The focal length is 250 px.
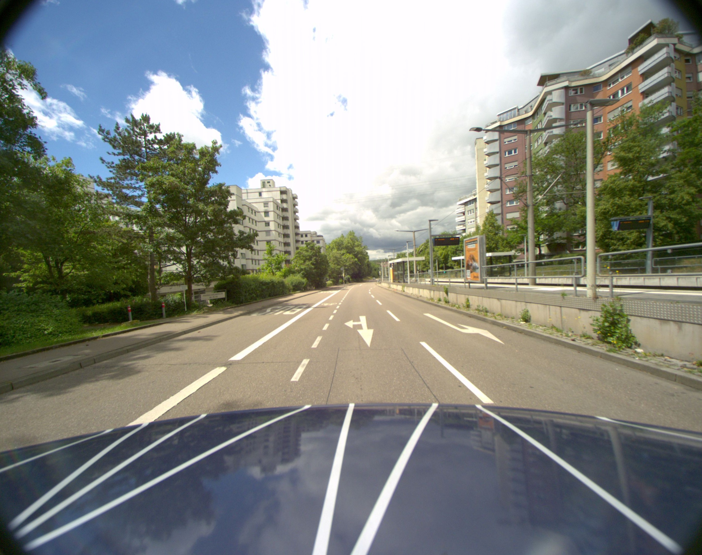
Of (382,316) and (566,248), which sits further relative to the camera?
(566,248)

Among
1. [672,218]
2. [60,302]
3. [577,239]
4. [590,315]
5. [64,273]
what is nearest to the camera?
[590,315]

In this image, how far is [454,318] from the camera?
9676mm

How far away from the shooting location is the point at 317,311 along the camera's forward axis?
13.3 metres

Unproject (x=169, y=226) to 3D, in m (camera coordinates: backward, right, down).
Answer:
(-15.26, -11.34, -3.32)

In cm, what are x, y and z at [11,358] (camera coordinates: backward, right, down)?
(-556, -770, 175)

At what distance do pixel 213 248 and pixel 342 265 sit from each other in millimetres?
48788

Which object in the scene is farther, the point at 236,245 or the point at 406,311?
the point at 236,245

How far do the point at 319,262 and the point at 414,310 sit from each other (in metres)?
27.7

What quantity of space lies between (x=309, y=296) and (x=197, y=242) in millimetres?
13772

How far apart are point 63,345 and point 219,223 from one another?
32.1 feet

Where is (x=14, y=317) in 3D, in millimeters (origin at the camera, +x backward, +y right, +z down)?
(-7565, -10378, 1127)

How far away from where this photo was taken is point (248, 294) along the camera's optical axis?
57.2 ft

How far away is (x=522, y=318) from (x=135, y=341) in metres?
11.4

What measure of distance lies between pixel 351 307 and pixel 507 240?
37985 millimetres

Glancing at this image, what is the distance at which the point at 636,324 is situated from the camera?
14.0 feet

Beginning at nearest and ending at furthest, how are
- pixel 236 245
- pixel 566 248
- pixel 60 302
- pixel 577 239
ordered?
1. pixel 60 302
2. pixel 236 245
3. pixel 577 239
4. pixel 566 248

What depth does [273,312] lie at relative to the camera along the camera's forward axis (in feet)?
44.4

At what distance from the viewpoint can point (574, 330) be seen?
5451mm

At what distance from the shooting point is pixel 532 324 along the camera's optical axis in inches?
267

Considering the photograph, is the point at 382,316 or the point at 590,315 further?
the point at 382,316

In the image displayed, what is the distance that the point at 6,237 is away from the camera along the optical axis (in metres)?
8.97

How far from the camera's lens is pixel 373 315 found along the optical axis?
36.9 ft
